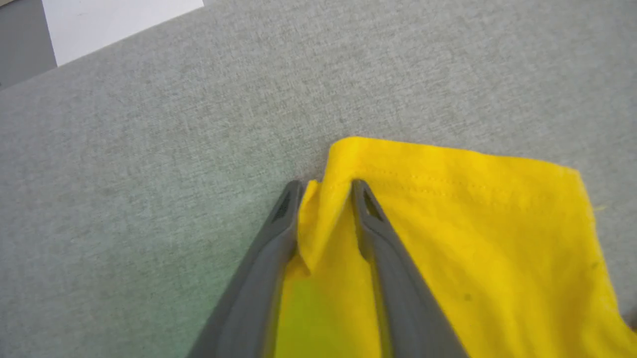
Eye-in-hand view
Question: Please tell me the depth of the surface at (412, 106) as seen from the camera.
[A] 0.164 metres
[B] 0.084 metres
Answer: [B]

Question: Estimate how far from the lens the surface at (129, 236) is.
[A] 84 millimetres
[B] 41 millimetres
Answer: [A]

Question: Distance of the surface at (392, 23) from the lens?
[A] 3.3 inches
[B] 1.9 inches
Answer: [A]

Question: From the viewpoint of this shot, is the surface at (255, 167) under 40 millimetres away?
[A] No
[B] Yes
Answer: [A]

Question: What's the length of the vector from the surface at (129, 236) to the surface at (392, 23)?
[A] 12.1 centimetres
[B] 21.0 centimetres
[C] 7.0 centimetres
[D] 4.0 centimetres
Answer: [A]

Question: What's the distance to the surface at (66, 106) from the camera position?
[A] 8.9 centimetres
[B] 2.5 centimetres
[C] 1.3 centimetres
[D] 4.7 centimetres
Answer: [A]

